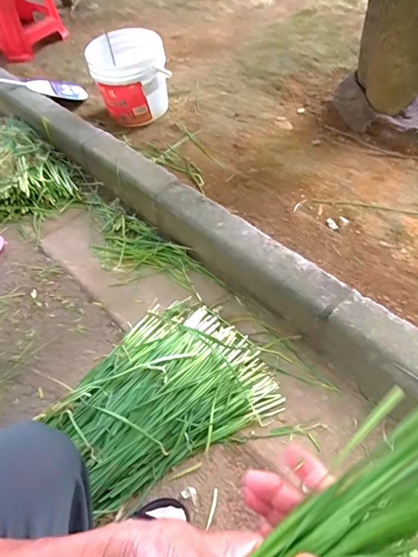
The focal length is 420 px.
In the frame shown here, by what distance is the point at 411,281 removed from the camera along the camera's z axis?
3.080 feet

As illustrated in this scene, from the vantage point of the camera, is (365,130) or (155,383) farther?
(365,130)

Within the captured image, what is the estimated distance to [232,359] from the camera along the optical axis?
2.691ft

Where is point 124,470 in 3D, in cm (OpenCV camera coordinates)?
(-13.7, 31.2, 67.9)

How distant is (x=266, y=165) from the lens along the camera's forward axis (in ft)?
3.94

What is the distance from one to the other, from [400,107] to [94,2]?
151.7 cm

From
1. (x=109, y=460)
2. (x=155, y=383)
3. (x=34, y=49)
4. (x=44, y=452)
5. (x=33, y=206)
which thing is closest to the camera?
(x=44, y=452)

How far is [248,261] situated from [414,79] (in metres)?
0.79

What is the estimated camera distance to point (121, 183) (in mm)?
1119

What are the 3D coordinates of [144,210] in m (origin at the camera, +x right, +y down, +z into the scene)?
(-0.169, -0.180, 1.100)

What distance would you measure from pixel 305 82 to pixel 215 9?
938 millimetres

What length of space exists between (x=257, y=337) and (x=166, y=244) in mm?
359

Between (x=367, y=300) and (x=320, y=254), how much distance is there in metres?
0.23

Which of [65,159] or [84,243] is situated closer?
[84,243]

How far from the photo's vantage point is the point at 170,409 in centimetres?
72.8

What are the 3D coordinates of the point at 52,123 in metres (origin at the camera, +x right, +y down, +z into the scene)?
(-0.473, -0.472, 1.267)

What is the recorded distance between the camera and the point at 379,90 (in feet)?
3.91

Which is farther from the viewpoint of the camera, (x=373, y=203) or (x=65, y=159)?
(x=65, y=159)

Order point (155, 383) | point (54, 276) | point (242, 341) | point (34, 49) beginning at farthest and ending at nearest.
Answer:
point (34, 49) > point (54, 276) > point (242, 341) > point (155, 383)

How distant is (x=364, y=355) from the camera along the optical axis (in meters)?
0.75

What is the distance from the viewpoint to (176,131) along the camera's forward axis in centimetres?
134.0

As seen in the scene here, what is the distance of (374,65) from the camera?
3.794ft

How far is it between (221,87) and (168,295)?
0.88 metres
